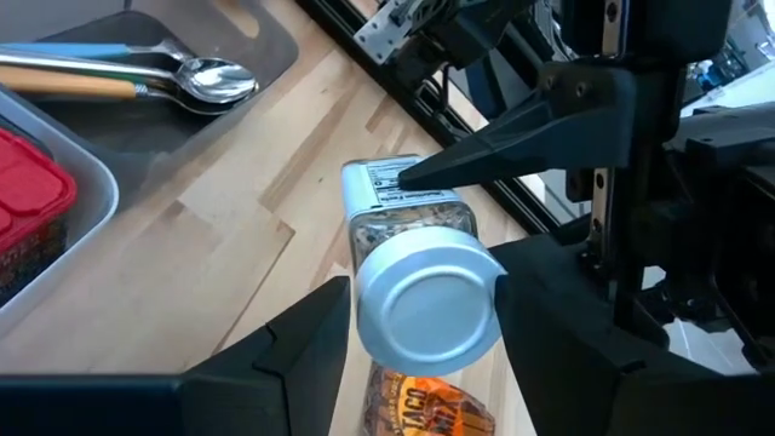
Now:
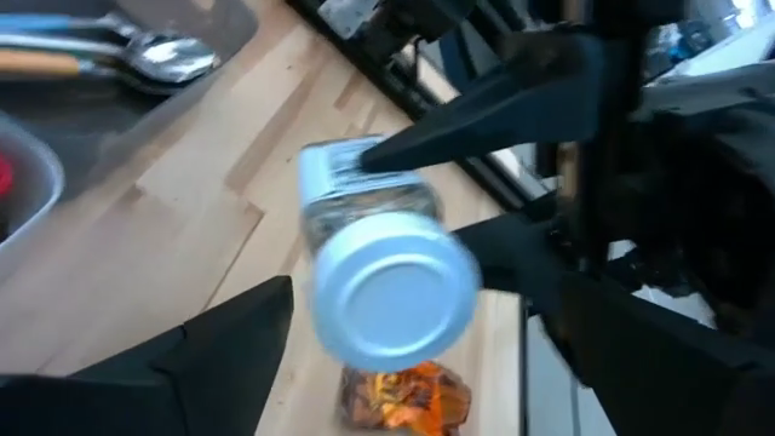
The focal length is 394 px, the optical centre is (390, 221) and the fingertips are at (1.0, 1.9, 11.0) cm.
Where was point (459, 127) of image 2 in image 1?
[496, 150]
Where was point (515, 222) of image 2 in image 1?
[545, 243]
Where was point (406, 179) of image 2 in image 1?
[443, 197]
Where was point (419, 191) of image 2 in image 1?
[456, 209]
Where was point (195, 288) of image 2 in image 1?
[229, 302]
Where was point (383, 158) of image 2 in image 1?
[421, 177]
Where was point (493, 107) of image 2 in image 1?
[530, 132]
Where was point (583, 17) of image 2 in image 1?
[617, 51]
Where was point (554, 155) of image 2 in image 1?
[587, 180]
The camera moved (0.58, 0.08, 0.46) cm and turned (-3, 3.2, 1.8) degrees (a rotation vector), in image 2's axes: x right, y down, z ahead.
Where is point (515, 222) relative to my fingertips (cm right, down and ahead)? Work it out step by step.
Match in image 1: (545, 243)
Lens distortion: small
Corrected for the turn = (545, 243) rotated by (3, -3.2, -1.8) degrees = (520, 218)
Shift in x = 520 - 515 = 5 px, too small to triangulate
Depth: about 18.5 cm
Right of the camera = (x - centre x) * depth / focal length = (515 - 390) * 18.5 / 394 = 5.9 cm
Down from the camera = (y - centre y) * depth / focal length = (222 - 221) * 18.5 / 394 = 0.0 cm
From the fingertips = (right, down, depth) - fingertips = (5.9, 0.0, 18.5) - (1.0, 1.9, 11.0) = (4.9, -1.9, 7.5) cm
Would the fingertips close on that exact spot? no
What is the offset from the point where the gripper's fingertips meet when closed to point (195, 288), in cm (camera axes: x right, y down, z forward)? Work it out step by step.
Match in image 1: (229, 302)
Lens distortion: small
Corrected for the turn = (229, 302) rotated by (3, -3.2, -1.8) degrees = (207, 288)
Shift in x = 207 - 195 = 12 px
Pixels from centre = 207 - 390 = -183 px
Depth = (focal length * move right - pixels from centre * move ahead) / shift = (394 * 0.58 - (-183) * 0.46) / 12 = (228.52 - (-84.18)) / 12 = 312.7 / 12 = 26.1 cm
Right of the camera: about -13.1 cm
Down from the camera: about 4.5 cm
From the fingertips = (right, down, depth) - fingertips = (-13.1, 4.5, 26.1) - (1.0, 1.9, 11.0) = (-14.1, 2.6, 15.1) cm
Would the fingertips close on that exact spot? no
